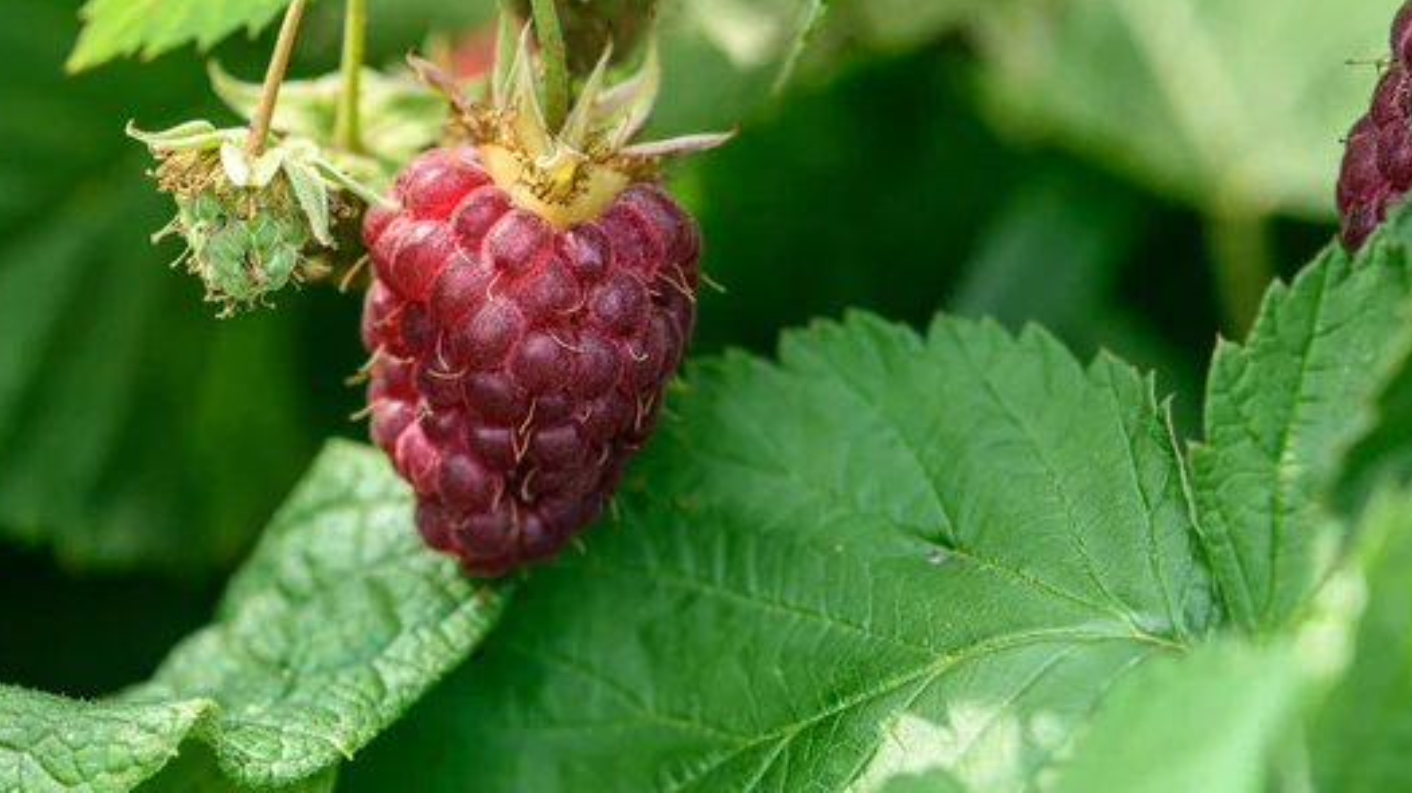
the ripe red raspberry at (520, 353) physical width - 1.9cm.
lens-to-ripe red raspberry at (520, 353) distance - 17.3cm.
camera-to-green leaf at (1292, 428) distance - 17.3cm.
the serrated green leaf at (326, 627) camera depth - 19.4cm.
